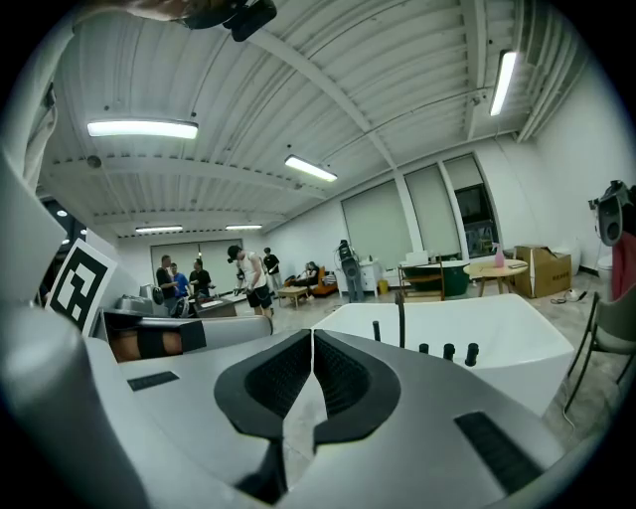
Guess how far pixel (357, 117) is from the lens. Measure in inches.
The depth is 59.4 inches.
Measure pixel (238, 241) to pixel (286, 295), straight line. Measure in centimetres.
Looks like 329.1 centimetres.
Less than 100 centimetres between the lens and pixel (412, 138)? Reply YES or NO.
NO
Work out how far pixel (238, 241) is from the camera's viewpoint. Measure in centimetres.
Somewhere near 533.8 centimetres.
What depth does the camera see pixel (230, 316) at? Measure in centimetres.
I'd estimate 170.2 centimetres.
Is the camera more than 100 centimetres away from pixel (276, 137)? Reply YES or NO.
YES
